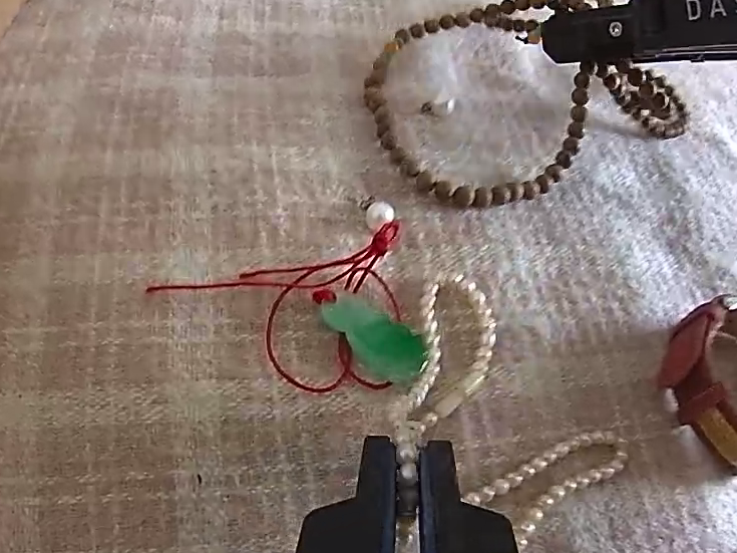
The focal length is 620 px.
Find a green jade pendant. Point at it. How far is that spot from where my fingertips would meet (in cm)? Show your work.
Where the fingertips would meet: at (400, 461), depth ≈ 13.1 cm
Green jade pendant: at (386, 348), depth ≈ 16.4 cm
Forward = object depth - fingertip depth = 16.4 - 13.1 = 3.3 cm
Right of the fingertips ≈ -0.4 cm
Down from the fingertips ≈ -2.2 cm
Distance = sqrt(forward^2 + right^2 + down^2) = sqrt(3.3^2 + (-0.4)^2 + (-2.2)^2) = 4.0 cm
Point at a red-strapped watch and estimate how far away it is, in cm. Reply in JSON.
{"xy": [703, 402], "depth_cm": 16.5}
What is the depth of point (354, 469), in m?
0.146
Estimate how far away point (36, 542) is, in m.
0.116
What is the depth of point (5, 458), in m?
0.123
